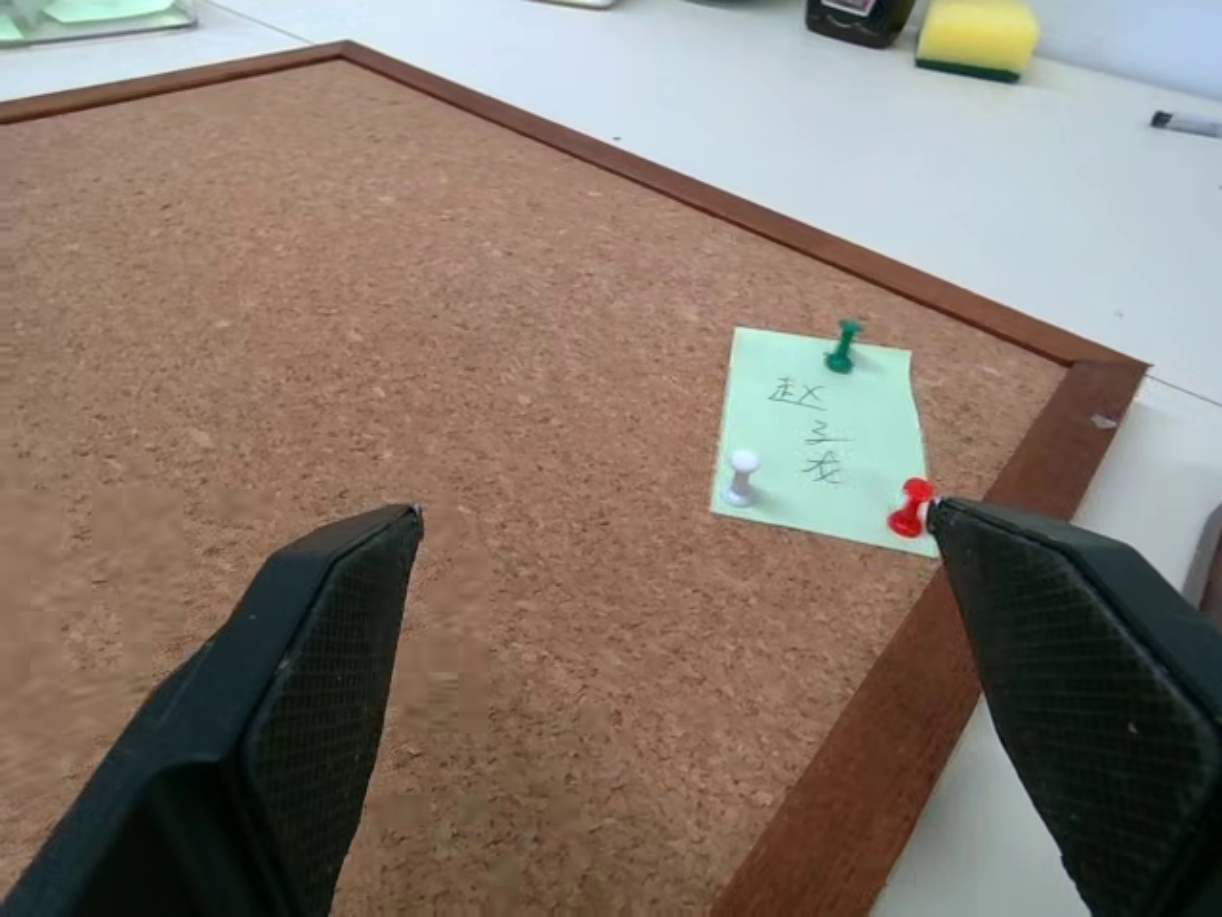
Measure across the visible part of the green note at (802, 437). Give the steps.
Physical size ≈ 5.1 cm
Endpoints: (721, 426), (925, 454)
Size in the image = √((925 − 721)² + (454 − 426)²) = 206 px
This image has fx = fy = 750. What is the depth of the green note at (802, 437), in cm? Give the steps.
Depth = focal length × physical size / size in the image = 750 × 5.1 / 206 = 18.6 cm
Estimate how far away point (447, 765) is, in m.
0.118
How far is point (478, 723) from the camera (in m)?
0.124
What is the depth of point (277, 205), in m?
0.252
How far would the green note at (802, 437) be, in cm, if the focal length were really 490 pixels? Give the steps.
Depth = focal length × physical size / size in the image = 490 × 5.1 / 206 = 12.1 cm
